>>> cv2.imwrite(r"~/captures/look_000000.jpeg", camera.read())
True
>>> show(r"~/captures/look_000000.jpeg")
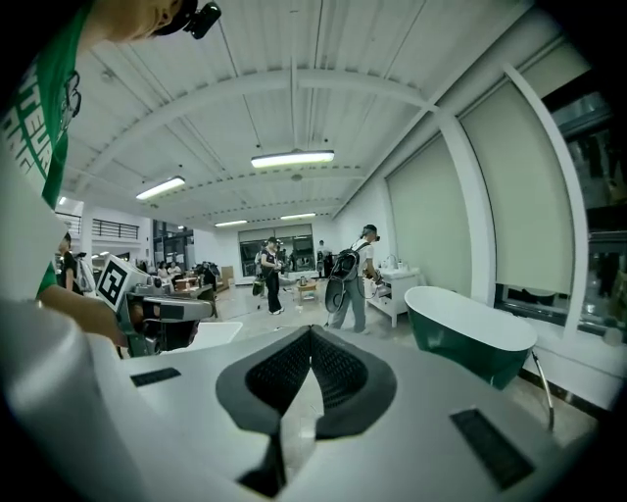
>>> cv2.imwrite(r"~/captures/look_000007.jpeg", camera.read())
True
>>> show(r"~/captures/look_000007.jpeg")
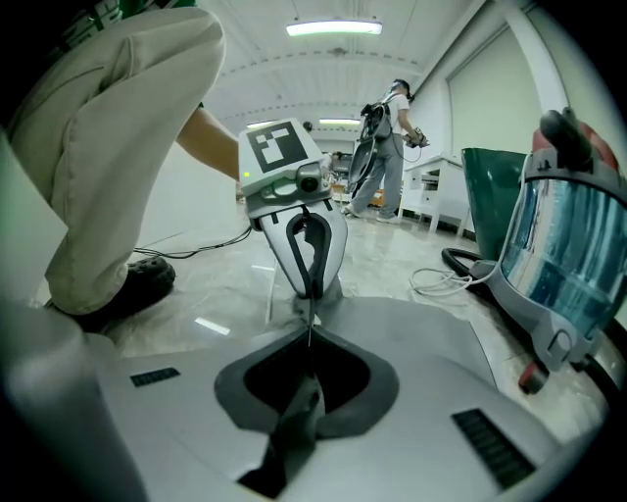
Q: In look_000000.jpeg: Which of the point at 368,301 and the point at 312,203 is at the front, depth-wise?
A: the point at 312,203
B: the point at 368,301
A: B: the point at 368,301
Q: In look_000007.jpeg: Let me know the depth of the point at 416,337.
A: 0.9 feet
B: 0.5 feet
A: B: 0.5 feet
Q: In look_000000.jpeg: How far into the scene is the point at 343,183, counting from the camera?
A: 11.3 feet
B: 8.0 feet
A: A: 11.3 feet
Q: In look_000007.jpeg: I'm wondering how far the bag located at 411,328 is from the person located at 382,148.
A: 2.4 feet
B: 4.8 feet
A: B: 4.8 feet
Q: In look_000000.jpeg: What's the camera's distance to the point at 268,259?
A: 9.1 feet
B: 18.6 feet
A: A: 9.1 feet
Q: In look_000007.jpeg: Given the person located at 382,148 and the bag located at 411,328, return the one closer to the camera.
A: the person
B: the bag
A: B: the bag
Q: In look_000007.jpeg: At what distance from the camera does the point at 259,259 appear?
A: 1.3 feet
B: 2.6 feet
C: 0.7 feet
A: A: 1.3 feet
